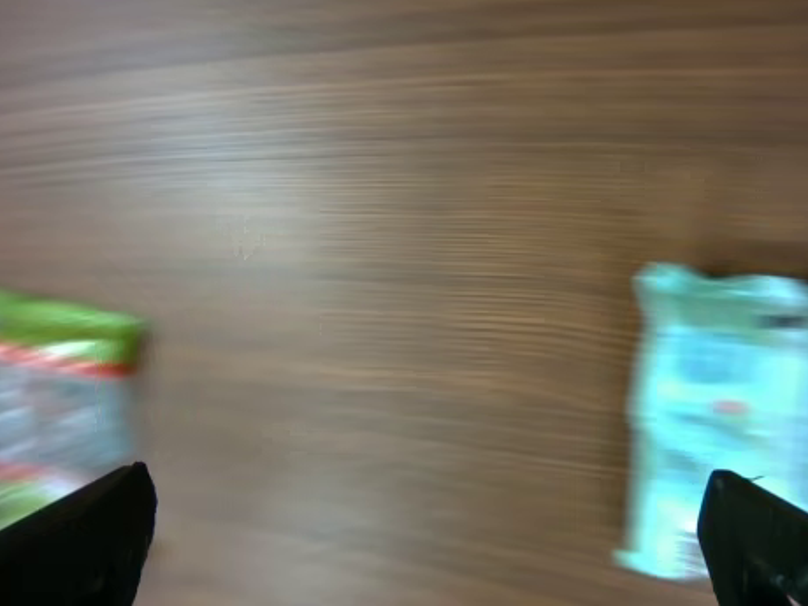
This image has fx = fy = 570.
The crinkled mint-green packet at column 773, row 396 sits sixteen centimetres from the gripper's fingertips.
